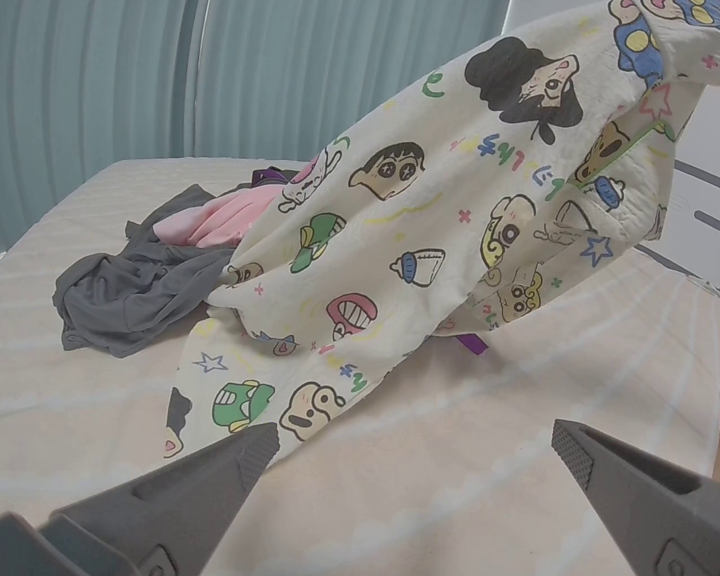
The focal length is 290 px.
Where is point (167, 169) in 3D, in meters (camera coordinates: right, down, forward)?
(-0.625, -0.366, 0.823)

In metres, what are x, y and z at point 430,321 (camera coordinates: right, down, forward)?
(0.039, 0.019, 0.158)

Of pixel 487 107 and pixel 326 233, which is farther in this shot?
pixel 326 233

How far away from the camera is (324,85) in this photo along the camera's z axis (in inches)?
50.30

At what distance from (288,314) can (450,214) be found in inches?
4.80

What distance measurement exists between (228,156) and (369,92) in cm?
79.4

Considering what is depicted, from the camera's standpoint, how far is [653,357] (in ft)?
0.988

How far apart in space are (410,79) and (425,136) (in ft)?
5.589

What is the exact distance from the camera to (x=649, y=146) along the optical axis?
9.7 cm

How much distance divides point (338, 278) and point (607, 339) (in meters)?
0.422

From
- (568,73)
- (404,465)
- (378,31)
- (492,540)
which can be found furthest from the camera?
(378,31)

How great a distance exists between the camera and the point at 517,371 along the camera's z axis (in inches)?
10.80

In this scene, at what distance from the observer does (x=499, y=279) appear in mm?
181

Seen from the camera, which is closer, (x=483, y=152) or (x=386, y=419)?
(x=483, y=152)

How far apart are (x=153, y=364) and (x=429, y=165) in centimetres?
26.7

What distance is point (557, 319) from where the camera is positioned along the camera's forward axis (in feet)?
1.215

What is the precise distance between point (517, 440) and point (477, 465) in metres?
0.047

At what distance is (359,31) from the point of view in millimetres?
1177

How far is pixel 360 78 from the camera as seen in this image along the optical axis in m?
1.323

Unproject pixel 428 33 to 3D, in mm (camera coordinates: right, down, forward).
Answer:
(325, -1447, 1293)

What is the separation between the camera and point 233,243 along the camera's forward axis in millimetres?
283

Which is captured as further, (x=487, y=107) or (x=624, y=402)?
(x=624, y=402)

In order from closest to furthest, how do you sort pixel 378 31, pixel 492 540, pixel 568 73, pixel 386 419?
pixel 568 73 < pixel 492 540 < pixel 386 419 < pixel 378 31
